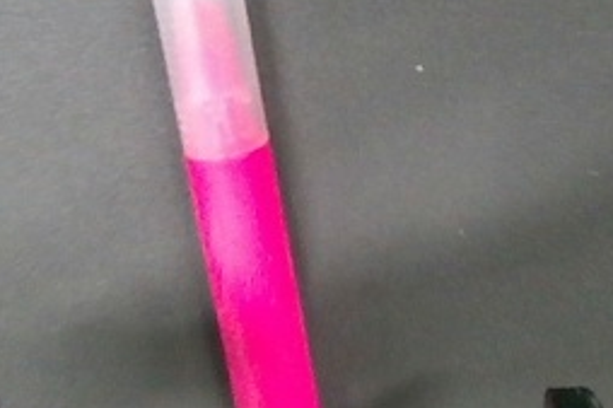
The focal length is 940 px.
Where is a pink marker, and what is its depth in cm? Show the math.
Location: (242, 307)
Edges: (212, 293), (295, 277)
Size in the image = sqrt((295 - 212)**2 + (293 - 277)**2) = 85 px
Real size ~ 1.5 cm
Depth = focal length * real size / size in the image = 940 * 1.5 / 85 = 16.6 cm
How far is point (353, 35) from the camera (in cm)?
17.0
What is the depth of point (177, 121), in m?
0.172
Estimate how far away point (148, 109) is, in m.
0.171
